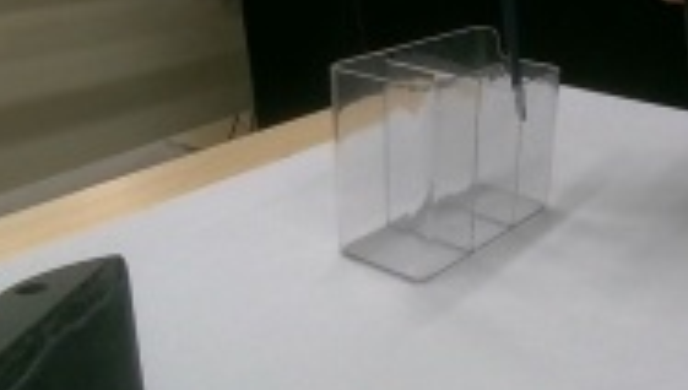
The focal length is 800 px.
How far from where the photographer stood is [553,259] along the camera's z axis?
40.0 centimetres

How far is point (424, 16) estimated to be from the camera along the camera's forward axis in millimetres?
1510

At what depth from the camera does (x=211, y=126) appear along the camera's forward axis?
6.521 feet

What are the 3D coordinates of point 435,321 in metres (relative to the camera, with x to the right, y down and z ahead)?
(0.041, 0.056, 0.350)

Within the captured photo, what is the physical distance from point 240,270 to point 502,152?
0.144m

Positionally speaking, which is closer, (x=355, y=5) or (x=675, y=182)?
(x=675, y=182)

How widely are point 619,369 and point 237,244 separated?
0.209 m

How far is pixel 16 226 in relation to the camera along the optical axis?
1.690 feet

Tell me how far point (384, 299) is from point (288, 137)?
0.955 ft

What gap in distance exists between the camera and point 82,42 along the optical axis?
1.685 meters

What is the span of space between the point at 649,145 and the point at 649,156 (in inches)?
0.95

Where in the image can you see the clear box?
[443, 152]

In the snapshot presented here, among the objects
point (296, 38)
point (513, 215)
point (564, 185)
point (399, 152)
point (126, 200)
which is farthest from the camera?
point (296, 38)

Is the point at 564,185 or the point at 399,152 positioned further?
the point at 564,185

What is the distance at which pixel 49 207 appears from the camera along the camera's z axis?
54.2 centimetres

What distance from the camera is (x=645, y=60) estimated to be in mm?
1168

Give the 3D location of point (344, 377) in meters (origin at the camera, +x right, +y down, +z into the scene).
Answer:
(0.001, 0.072, 0.314)

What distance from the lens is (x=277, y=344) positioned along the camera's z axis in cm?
33.9
